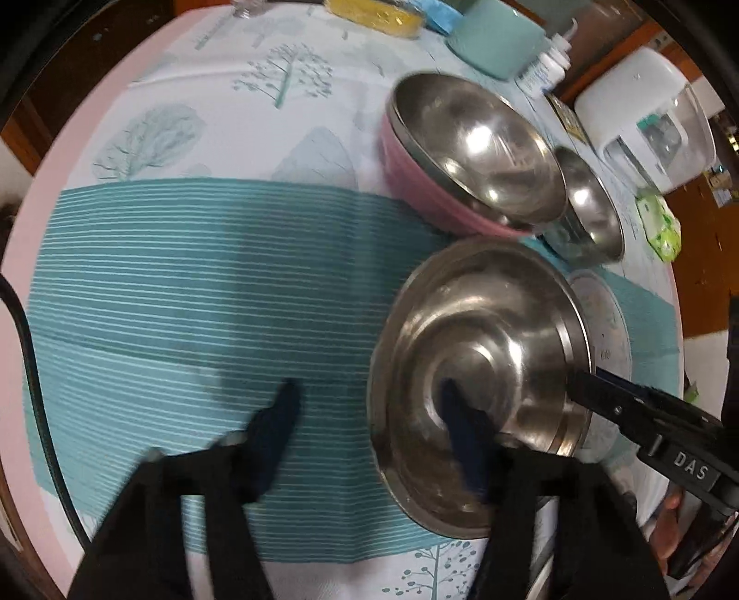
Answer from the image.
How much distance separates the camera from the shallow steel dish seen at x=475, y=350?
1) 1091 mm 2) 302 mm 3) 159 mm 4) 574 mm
3
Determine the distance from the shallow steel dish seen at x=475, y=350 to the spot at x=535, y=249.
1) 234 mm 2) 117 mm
2
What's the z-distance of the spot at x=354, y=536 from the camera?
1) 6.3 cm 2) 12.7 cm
2
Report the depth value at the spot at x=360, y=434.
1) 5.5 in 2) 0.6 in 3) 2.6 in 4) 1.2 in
1
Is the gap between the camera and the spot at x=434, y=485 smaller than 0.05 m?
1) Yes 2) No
2
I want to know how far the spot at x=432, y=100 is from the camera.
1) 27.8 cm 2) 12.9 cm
2
